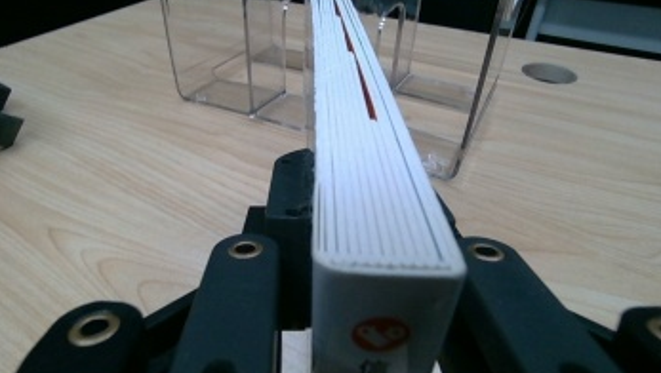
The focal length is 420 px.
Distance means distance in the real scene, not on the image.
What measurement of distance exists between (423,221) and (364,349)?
0.067ft

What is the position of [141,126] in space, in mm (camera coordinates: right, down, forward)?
(-150, -48, 320)

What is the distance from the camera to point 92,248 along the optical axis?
0.724ft

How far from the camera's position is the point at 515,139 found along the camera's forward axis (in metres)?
0.314

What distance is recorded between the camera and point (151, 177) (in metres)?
0.270

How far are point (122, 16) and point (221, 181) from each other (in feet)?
1.353

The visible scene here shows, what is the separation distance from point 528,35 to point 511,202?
5.520 ft

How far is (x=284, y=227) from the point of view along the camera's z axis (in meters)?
0.080

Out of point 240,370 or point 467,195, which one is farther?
point 467,195

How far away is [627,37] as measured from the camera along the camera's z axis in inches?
60.94

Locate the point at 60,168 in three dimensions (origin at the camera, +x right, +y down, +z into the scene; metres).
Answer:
(-0.188, -0.012, 0.276)

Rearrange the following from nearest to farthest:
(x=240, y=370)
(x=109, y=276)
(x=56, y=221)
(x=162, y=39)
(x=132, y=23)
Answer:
(x=240, y=370) → (x=109, y=276) → (x=56, y=221) → (x=162, y=39) → (x=132, y=23)

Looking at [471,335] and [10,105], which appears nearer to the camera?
[471,335]

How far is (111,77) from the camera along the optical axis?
0.390m

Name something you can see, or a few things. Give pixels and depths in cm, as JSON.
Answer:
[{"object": "organizer", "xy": [229, 39], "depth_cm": 37.9}]

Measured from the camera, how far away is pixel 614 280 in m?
0.214

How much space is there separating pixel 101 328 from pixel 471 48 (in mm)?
476

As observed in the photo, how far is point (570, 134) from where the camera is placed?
0.322 meters
